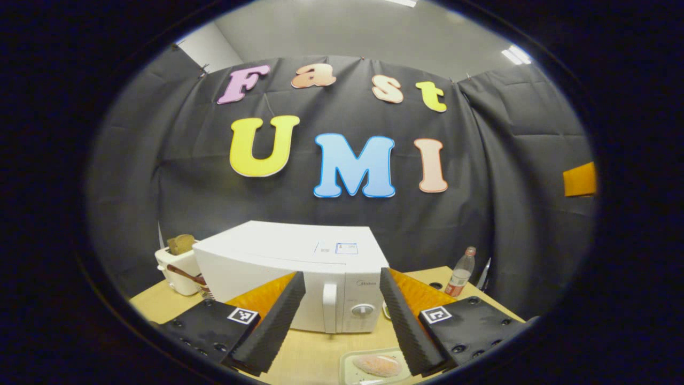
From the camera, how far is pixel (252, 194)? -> about 674 mm
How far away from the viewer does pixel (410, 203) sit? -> about 764 mm
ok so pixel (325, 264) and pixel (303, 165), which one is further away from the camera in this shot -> pixel (303, 165)
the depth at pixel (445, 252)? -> about 740 mm
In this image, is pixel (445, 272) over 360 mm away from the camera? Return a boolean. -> true
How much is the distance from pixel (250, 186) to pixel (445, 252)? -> about 1025 mm
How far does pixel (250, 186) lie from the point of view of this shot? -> about 673 mm
